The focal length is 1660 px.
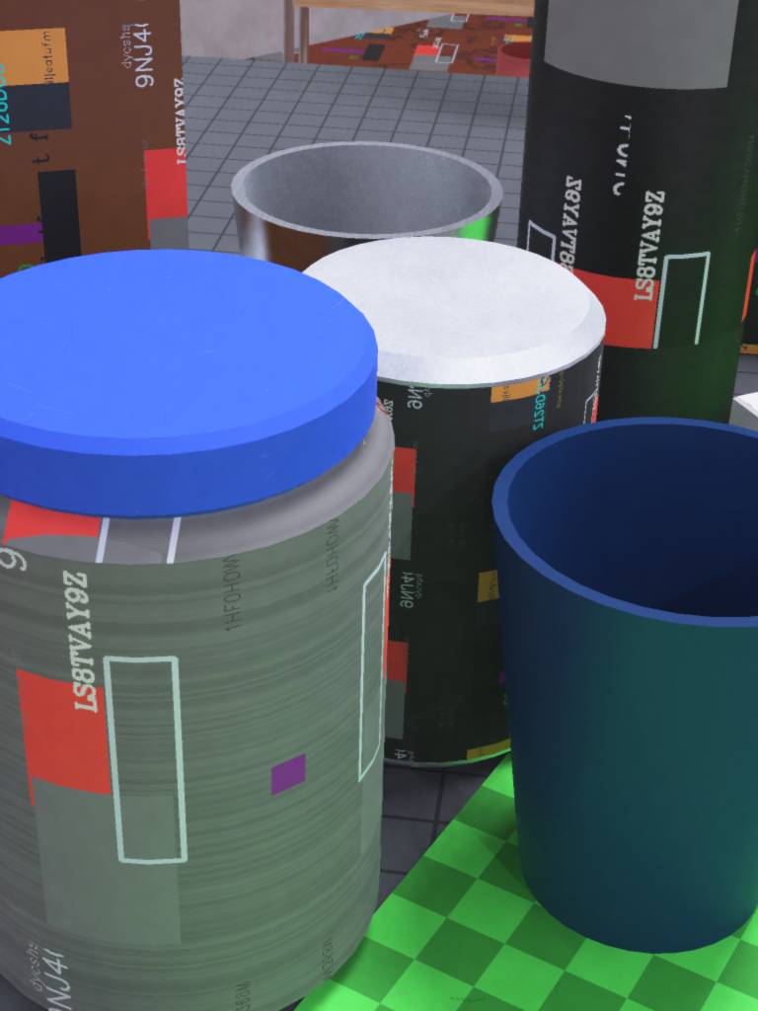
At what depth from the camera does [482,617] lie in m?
0.374

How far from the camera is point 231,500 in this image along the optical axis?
0.266m

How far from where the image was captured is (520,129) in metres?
0.810

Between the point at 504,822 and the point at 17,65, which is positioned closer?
the point at 17,65

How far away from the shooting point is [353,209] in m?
0.483

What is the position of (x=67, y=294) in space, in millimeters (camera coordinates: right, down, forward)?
(-57, -39, 304)

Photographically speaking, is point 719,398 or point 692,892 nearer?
point 692,892

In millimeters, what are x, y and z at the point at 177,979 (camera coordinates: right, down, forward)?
(-38, 90, 314)

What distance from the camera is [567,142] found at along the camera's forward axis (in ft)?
1.610

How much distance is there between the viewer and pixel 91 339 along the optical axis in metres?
0.288

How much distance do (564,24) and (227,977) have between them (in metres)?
0.291

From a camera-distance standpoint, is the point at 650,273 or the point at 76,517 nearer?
the point at 76,517

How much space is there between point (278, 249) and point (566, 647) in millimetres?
160

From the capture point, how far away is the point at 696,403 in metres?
0.528

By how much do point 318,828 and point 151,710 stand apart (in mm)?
49

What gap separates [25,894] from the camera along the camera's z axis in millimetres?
312

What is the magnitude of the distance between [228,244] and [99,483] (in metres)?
0.430
